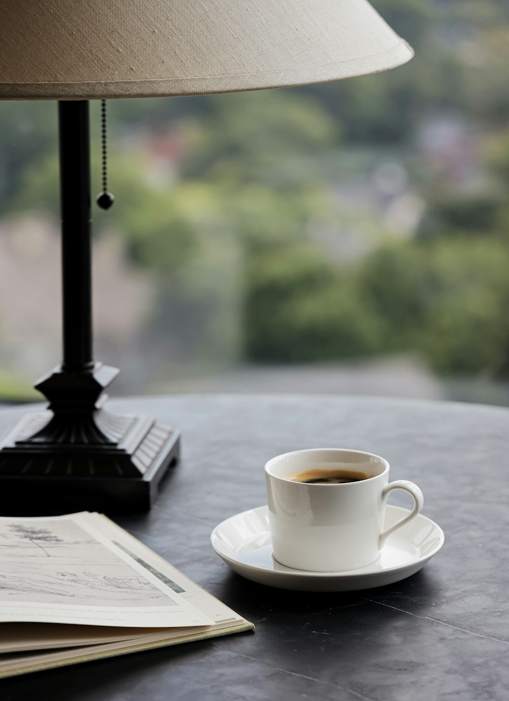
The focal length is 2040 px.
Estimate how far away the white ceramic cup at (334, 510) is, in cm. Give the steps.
Edge pixels: (267, 505), (423, 505)
Physical size ~ 10.0 cm
Apparent size = 423 - 267 = 156 px
Depth = focal length * physical size / apparent size = 2040 * 10.0 / 156 = 130.8 cm
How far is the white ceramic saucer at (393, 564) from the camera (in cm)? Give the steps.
Edge pixels: (209, 539), (439, 551)
Physical size ~ 15.1 cm
Apparent size = sqrt((439 - 209)**2 + (551 - 539)**2) = 230 px
Depth = focal length * physical size / apparent size = 2040 * 15.1 / 230 = 133.9 cm
